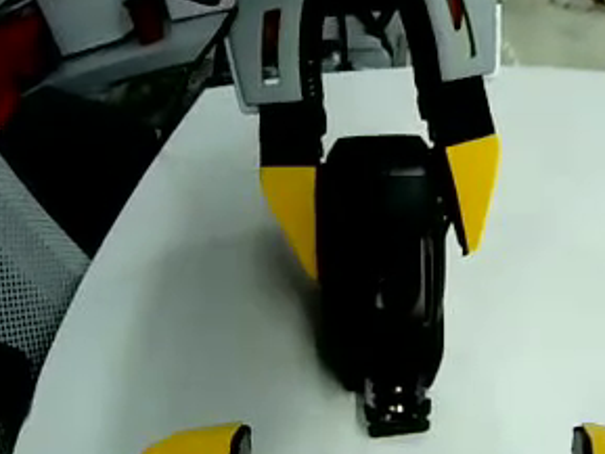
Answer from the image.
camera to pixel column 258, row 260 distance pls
~10.3 inches

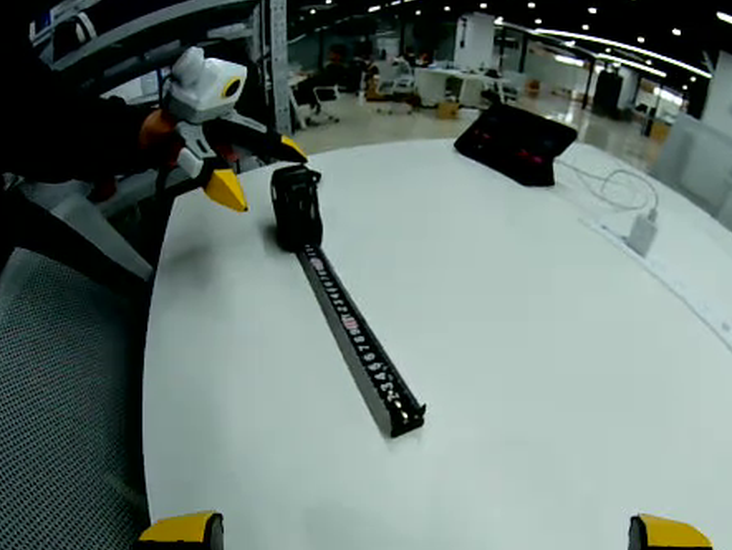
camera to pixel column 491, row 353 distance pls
~10.2 inches

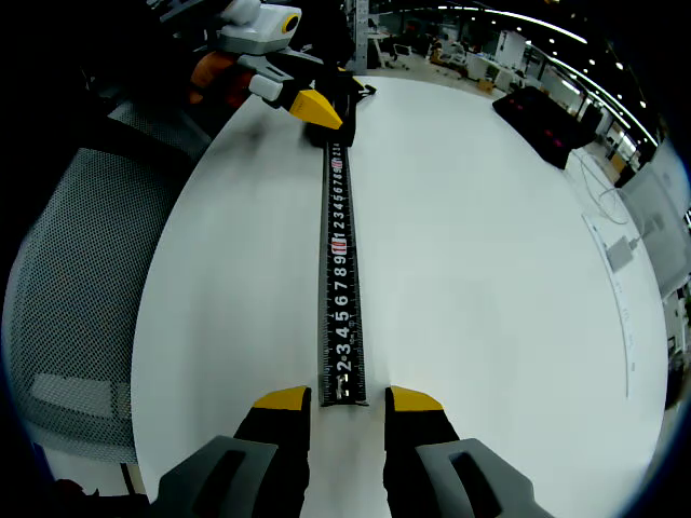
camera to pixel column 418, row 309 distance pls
~5.9 inches

